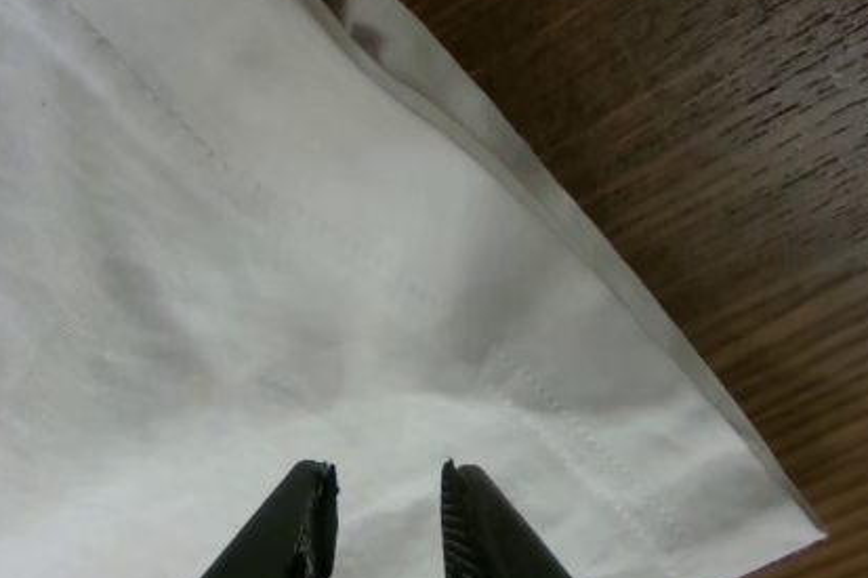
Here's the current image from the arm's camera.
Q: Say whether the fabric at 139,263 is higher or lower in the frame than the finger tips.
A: higher
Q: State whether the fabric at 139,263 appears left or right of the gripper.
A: left
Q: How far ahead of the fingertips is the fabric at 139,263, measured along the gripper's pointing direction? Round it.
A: 2 centimeters
